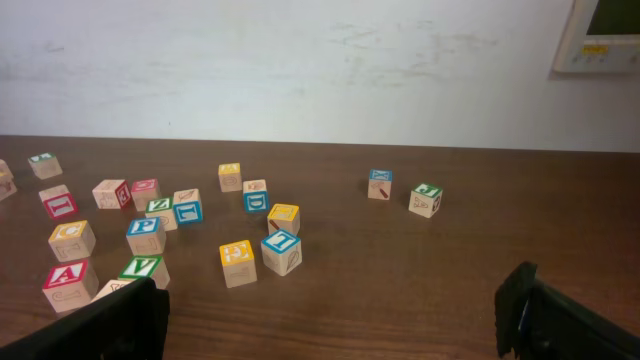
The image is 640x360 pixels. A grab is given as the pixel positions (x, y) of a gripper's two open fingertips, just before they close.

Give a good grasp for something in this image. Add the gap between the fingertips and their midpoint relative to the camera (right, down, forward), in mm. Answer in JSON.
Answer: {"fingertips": [[407, 197], [443, 212]], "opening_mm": 53, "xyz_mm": [145, 35, 436]}

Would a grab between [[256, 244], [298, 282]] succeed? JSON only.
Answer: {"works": true}

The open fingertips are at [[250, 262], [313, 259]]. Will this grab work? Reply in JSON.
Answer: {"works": false, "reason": "blocked"}

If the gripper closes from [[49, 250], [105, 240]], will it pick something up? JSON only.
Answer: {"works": true}

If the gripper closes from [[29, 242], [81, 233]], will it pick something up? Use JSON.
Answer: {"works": false, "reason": "slips"}

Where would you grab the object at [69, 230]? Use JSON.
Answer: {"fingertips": [[50, 251], [102, 242]]}

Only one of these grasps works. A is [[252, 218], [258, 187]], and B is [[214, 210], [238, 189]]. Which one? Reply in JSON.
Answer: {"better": "A", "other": "misses"}

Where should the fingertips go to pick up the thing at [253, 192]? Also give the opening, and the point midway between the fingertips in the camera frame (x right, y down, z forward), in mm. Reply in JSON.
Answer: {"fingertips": [[237, 203], [275, 199]], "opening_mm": 52, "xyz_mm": [-83, 31, 445]}

